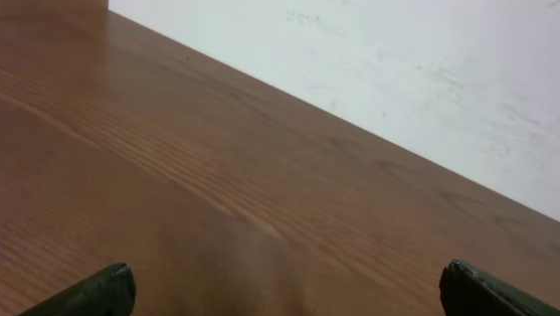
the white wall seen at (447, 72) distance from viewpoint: 53 centimetres
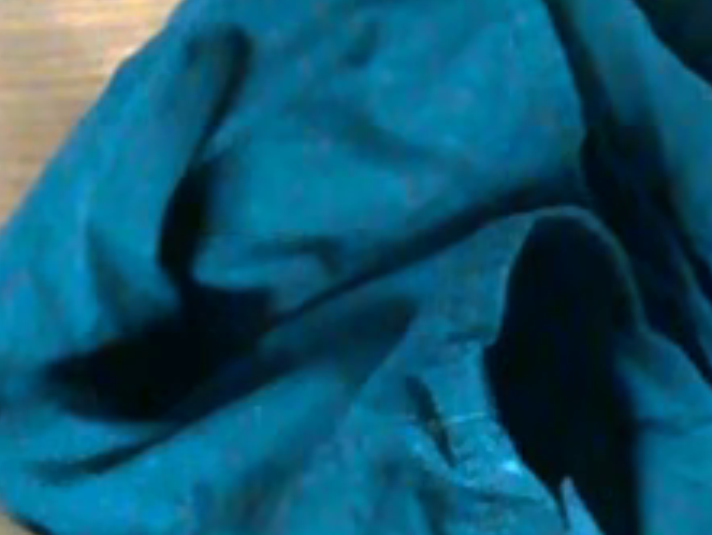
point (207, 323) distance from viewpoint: 31 centimetres
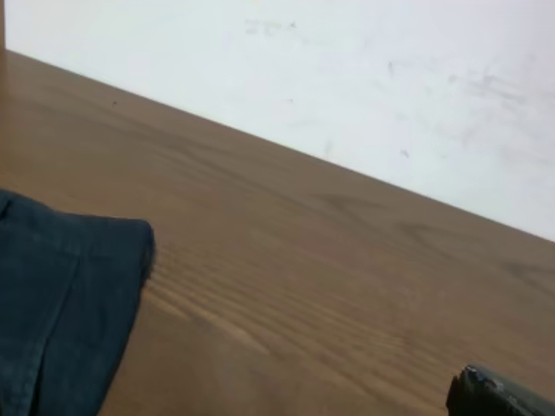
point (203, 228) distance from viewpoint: 44 centimetres
